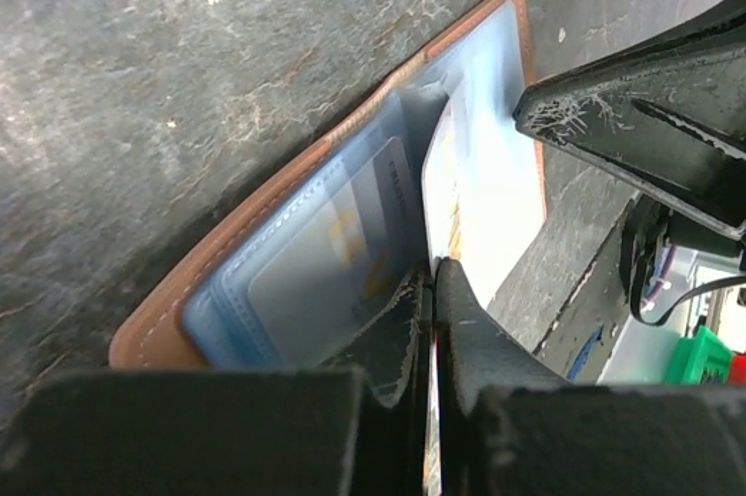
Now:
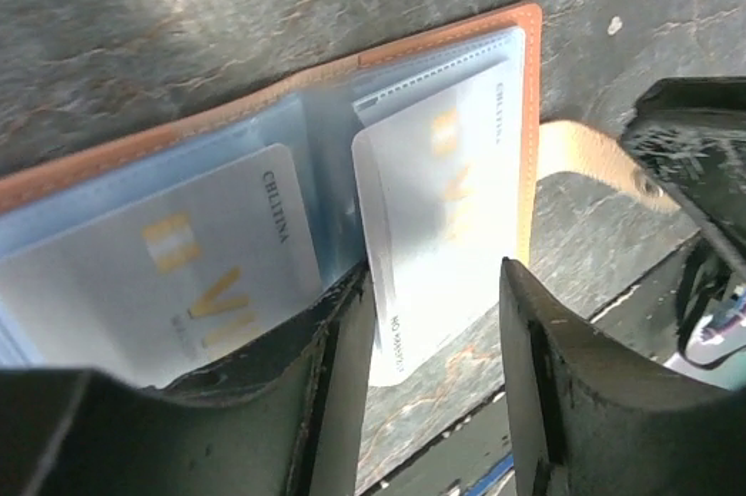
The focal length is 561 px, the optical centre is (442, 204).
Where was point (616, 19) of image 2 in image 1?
[562, 29]
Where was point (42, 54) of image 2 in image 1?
[232, 91]
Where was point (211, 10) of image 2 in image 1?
[333, 43]
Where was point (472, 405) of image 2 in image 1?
hidden
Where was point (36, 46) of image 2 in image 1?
[228, 84]
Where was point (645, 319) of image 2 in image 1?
[603, 293]
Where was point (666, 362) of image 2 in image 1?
[623, 327]
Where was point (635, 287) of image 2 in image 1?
[593, 264]
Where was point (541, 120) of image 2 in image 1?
hidden
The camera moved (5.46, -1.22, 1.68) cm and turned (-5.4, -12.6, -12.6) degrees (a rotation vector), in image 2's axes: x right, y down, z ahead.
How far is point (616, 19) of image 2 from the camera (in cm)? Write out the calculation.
In image 1: (562, 29)
Lens distortion: small
Corrected for the turn = (562, 29) rotated by (5.4, 12.6, 12.6) degrees = (753, 0)
Shift in x = 753 - 616 = 137 px
Pixels from centre = 753 - 442 = 311 px
Depth = (focal length · move right - pixels from centre · move ahead) / shift = (561 · 5.46 - 311 · 1.68) / 137 = (3063.06 - 522.48) / 137 = 2540.58 / 137 = 18.5 cm
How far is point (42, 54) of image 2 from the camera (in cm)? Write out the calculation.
In image 1: (232, 91)
Lens distortion: small
Corrected for the turn = (232, 91) rotated by (5.4, 12.6, 12.6) degrees = (394, 13)
Shift in x = 394 - 42 = 352 px
Pixels from centre = 394 - 442 = -48 px
Depth = (focal length · move right - pixels from centre · move ahead) / shift = (561 · 5.46 - (-48) · 1.68) / 352 = (3063.06 - (-80.64)) / 352 = 3143.7 / 352 = 8.9 cm
